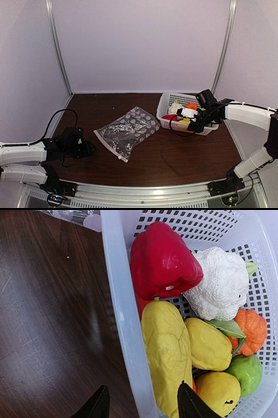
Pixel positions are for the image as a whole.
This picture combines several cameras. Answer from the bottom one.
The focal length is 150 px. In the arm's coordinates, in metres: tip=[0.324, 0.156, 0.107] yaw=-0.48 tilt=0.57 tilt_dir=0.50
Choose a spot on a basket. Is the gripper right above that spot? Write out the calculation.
Basket: at (121, 318)
Going straight down, the gripper lands at: (143, 391)
Offset right in the image ≈ -0.016 m
Offset up in the image ≈ 0.052 m
Image right, in the arm's axes = (cos(yaw), sin(yaw)) = (cos(-0.48), sin(-0.48)) = (0.887, -0.462)
Image up, in the arm's axes = (-sin(yaw), cos(yaw)) = (0.462, 0.887)
Move = offset right × image right + offset up × image up = -0.016 × (0.887, -0.462) + 0.052 × (0.462, 0.887) = (0.010, 0.054) m
Goal = tip + move = (0.324, 0.156) + (0.010, 0.054) = (0.334, 0.210) m
Length of the move = √(0.010² + 0.054²) = 0.055 m
Lined up (within 0.02 m)? 0.055 ≥ 0.02, so no
